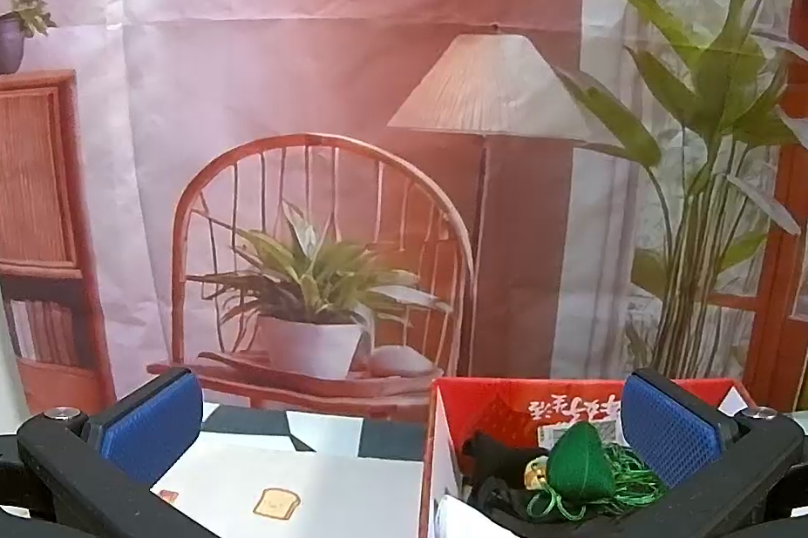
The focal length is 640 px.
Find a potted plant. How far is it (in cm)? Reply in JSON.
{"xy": [316, 291], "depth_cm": 91.3}
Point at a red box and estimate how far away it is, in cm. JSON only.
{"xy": [457, 400], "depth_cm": 61.7}
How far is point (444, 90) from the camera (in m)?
0.82
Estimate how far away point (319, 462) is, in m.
0.67
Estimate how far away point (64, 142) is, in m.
0.92
